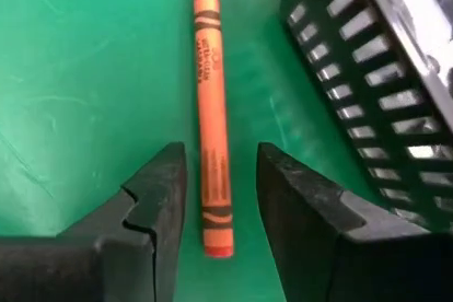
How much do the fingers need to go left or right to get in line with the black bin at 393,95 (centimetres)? 3.6 centimetres to the right
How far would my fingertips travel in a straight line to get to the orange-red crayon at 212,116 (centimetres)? 1.5 centimetres
